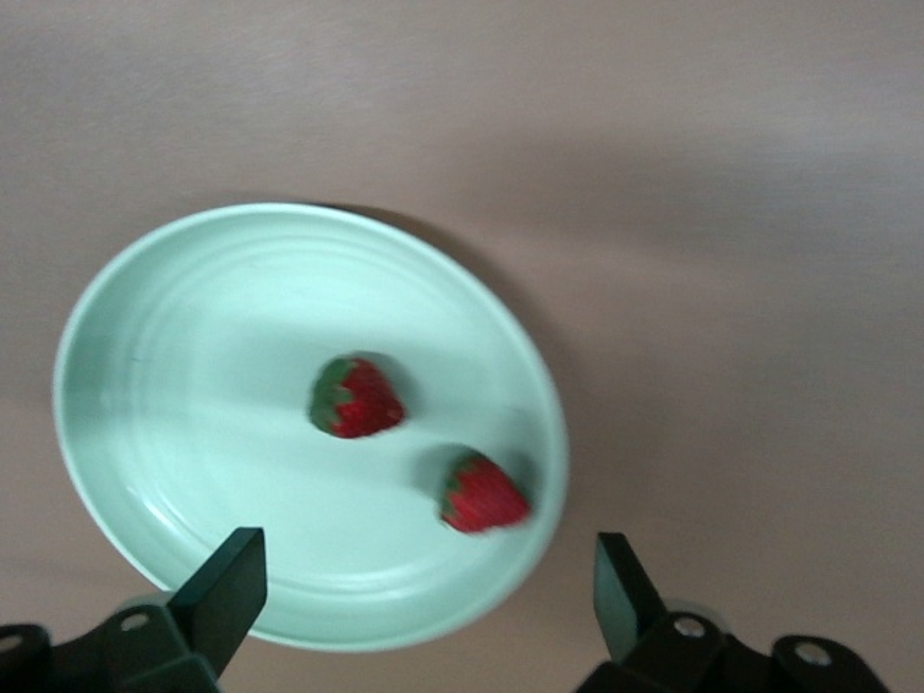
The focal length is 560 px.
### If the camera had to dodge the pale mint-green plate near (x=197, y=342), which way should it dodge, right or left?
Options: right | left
right

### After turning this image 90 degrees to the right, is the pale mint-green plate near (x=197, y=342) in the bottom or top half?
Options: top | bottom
top

